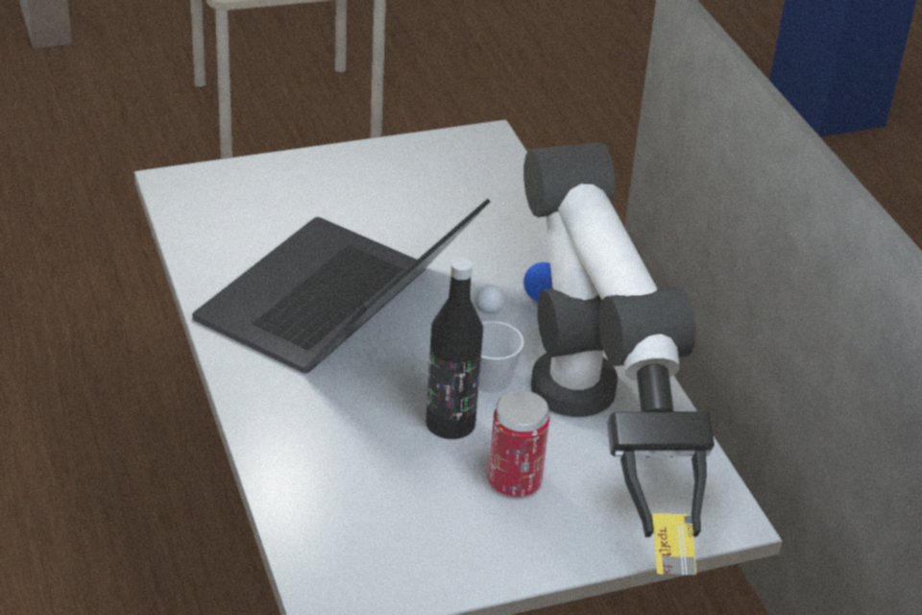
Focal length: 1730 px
d(the card located at [674, 544], the cup located at [498, 356]): 0.5 m
depth at the cup located at [498, 356]: 2.7 m
the card located at [674, 544]/the ball located at [491, 298] farther from lens: the ball
pixel [483, 373] depth: 2.6 m
camera range to the jar located at [519, 443]: 2.4 m
foreground pick, pixel [396, 105] vs pixel [386, 155]: pixel [386, 155]
